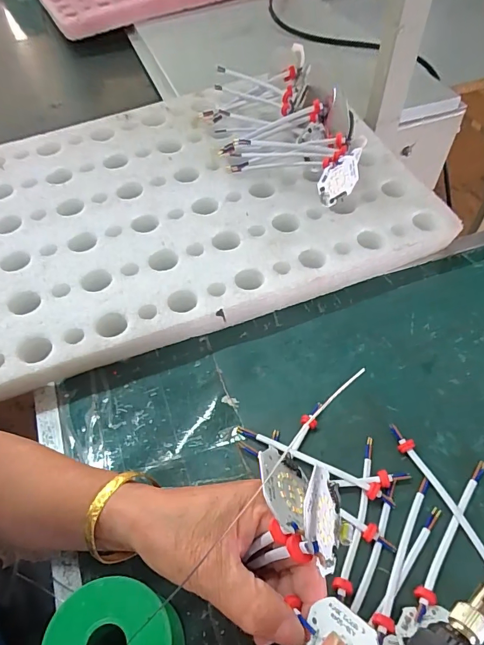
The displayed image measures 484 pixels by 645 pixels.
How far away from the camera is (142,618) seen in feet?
0.670

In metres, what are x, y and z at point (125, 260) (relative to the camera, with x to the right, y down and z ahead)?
(-0.120, -0.058, 0.435)

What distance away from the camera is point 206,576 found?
0.184 meters

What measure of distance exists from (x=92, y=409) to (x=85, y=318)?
8.6 cm

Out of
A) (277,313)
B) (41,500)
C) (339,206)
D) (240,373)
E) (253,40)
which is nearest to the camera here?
(41,500)

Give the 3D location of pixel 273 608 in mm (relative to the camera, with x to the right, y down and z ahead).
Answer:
(15, 135, 175)

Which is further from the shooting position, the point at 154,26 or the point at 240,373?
the point at 154,26

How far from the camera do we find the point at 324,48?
0.844 meters

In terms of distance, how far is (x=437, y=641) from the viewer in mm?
137

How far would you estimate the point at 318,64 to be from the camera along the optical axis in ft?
2.806

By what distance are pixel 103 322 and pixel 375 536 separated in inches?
11.60

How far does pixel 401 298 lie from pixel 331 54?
1.990ft

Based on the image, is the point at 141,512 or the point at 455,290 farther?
the point at 455,290

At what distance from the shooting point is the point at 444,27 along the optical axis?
4.306 feet

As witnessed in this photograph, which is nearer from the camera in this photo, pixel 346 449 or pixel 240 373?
pixel 346 449

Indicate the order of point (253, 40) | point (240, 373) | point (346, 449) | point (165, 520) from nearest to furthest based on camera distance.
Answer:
1. point (165, 520)
2. point (346, 449)
3. point (240, 373)
4. point (253, 40)

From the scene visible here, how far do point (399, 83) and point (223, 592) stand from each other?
64.4 centimetres

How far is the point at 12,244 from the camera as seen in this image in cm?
45.5

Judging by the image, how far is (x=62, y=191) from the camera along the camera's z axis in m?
0.504

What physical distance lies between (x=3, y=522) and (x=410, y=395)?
1.121ft

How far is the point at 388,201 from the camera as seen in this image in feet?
1.628

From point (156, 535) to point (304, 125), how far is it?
48.5 cm

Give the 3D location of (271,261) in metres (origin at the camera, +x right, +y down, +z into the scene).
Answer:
(0.029, -0.057, 0.435)
